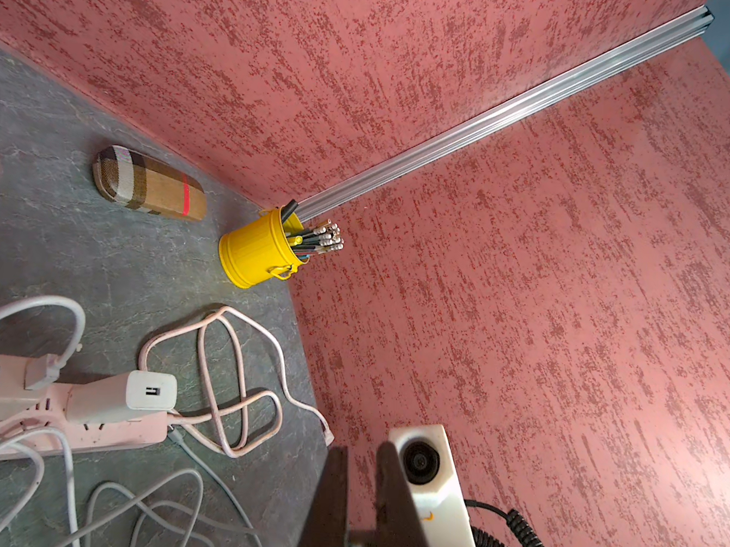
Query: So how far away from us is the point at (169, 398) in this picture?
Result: ~11.7 inches
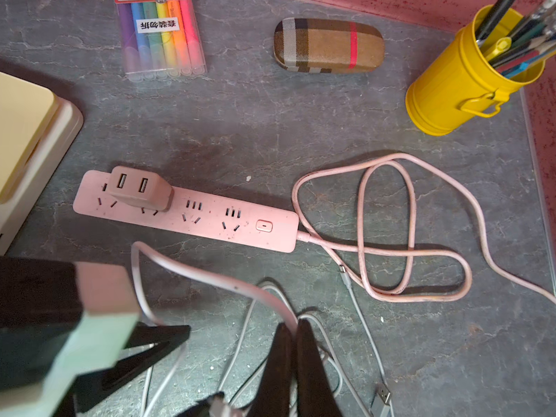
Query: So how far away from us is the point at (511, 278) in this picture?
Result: ~12.3 inches
